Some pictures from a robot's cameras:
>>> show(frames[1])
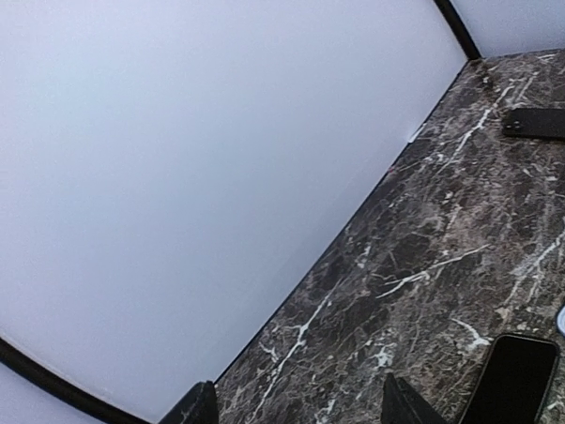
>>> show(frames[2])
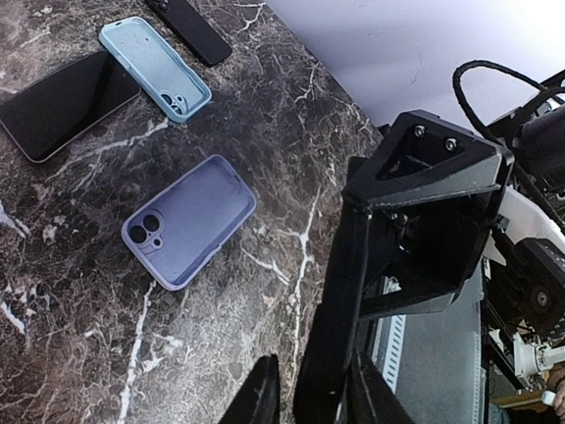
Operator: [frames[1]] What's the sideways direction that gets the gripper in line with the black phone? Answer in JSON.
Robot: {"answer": "right"}
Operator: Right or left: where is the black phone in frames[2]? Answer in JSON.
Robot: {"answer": "left"}
